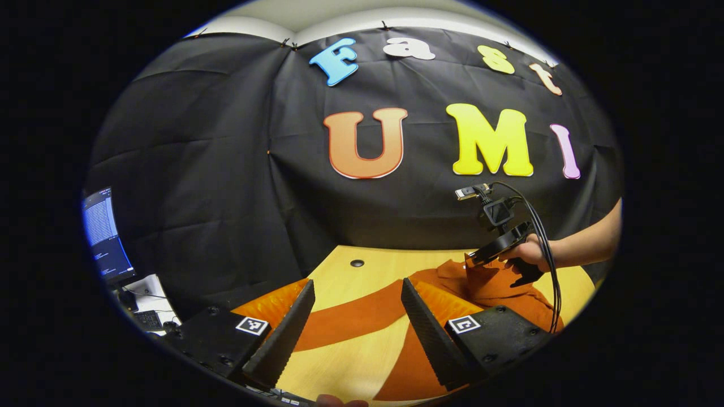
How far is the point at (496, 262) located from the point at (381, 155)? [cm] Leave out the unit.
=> 59.8
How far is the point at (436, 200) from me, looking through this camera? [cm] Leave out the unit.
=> 59.7
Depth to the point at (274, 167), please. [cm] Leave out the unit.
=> 69.2
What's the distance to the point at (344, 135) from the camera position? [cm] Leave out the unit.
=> 63.0
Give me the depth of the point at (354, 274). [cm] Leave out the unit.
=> 53.9
